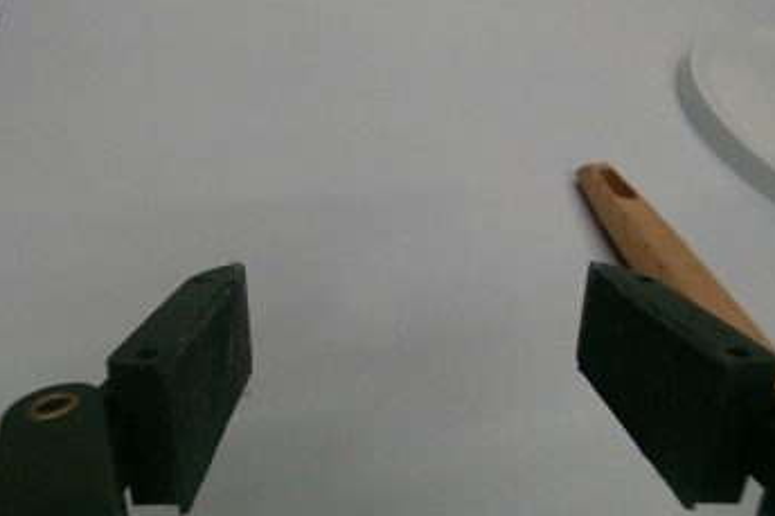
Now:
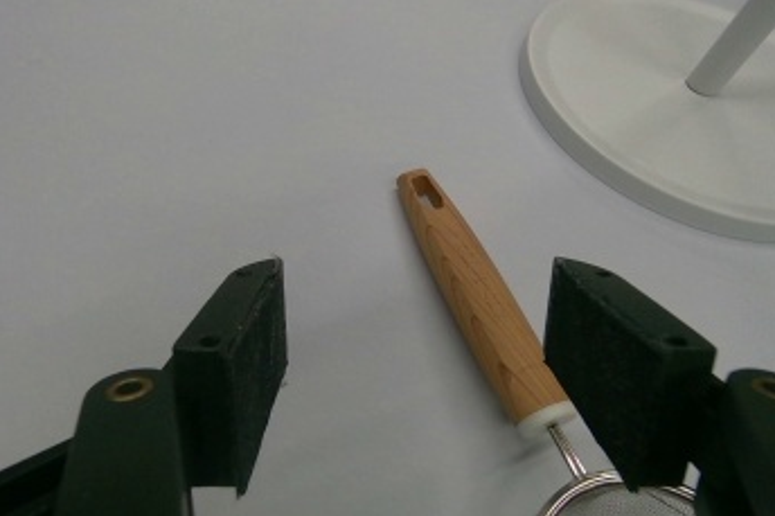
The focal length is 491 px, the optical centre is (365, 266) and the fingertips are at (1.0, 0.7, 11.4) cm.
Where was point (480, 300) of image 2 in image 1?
[693, 287]
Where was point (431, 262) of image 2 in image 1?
[625, 249]
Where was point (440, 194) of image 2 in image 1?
[629, 187]
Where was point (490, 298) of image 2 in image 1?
[707, 288]
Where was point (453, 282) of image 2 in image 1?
[661, 270]
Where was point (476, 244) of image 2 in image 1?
[677, 236]
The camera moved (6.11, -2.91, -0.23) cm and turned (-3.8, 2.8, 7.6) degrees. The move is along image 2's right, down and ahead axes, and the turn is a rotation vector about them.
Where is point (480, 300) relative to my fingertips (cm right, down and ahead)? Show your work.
Same point in image 1: (693, 287)
Lens distortion: small
Without the rotation = (693, 287) rotated by (3.8, -2.8, -7.6) degrees = (658, 214)
Disparity in x = 658 - 480 = 178 px
Pixels from centre = 658 - 365 = 293 px
Depth = (focal length · move right - pixels from centre · move ahead) / disparity = (491 · 6.11 - 293 · (-0.23)) / 178 = (3000.01 - (-67.39)) / 178 = 3067.4 / 178 = 17.2 cm
Right of the camera = (x - centre x) · depth / focal length = (480 - 365) · 17.2 / 491 = 4.0 cm
Down from the camera = (y - centre y) · depth / focal length = (300 - 266) · 17.2 / 491 = 1.2 cm
Offset = (right, down, depth) - fingertips = (4.0, 1.2, 17.2) - (1.0, 0.7, 11.4) = (3.0, 0.5, 5.8) cm
Between the fingers? no
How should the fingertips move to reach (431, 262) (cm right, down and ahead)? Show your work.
Same point in image 1: (625, 249)
Lens distortion: small
Without the rotation = (625, 249) rotated by (3.8, -2.8, -7.6) degrees = (590, 185)
Disparity in x = 590 - 431 = 159 px
Pixels from centre = 590 - 365 = 225 px
Depth = (focal length · move right - pixels from centre · move ahead) / disparity = (491 · 6.11 - 225 · (-0.23)) / 159 = (3000.01 - (-51.75)) / 159 = 3051.76 / 159 = 19.2 cm
Right of the camera = (x - centre x) · depth / focal length = (431 - 365) · 19.2 / 491 = 2.6 cm
Down from the camera = (y - centre y) · depth / focal length = (262 - 266) · 19.2 / 491 = -0.2 cm
Offset = (right, down, depth) - fingertips = (2.6, -0.2, 19.2) - (1.0, 0.7, 11.4) = (1.6, -0.9, 7.8) cm
Between the fingers? no
